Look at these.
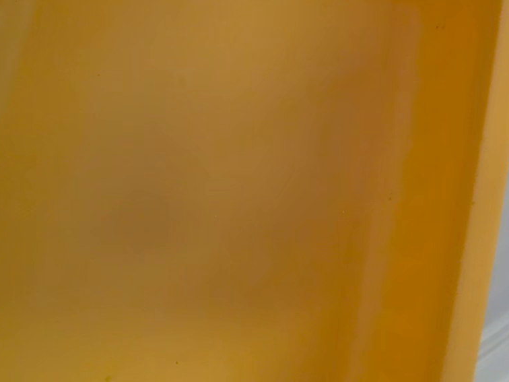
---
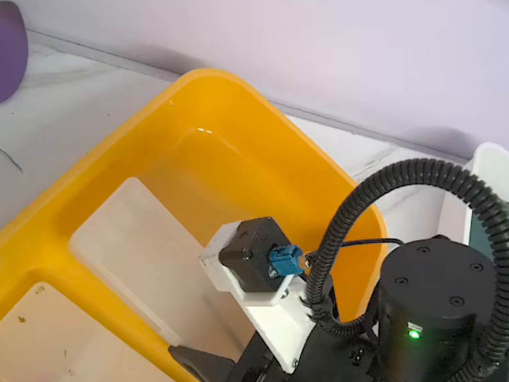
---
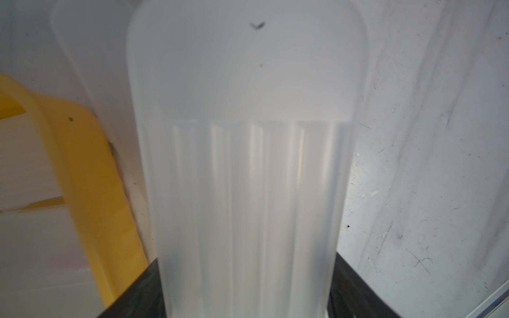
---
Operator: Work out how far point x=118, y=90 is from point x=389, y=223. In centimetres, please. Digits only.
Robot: 31.2
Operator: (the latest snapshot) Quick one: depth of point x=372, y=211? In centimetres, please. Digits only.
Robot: 19.2
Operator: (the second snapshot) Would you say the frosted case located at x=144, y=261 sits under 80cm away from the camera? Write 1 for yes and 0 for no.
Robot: 1
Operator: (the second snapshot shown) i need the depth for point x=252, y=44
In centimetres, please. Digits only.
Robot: 52.4
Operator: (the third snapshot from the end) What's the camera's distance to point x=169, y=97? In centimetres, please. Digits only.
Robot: 21.2
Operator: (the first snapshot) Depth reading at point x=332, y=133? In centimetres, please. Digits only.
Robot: 19.4
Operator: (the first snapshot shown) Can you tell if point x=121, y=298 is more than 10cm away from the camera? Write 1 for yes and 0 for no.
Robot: 1
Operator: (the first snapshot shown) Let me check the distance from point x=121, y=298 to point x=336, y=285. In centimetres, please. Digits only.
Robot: 9.2
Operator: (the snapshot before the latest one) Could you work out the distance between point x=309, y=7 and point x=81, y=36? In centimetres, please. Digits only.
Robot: 23.9
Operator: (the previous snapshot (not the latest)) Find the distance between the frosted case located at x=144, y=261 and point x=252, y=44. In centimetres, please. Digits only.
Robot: 27.1
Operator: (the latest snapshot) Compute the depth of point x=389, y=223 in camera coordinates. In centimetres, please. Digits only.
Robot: 19.4
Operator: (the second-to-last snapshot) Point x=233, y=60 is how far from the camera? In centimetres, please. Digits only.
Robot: 54.0
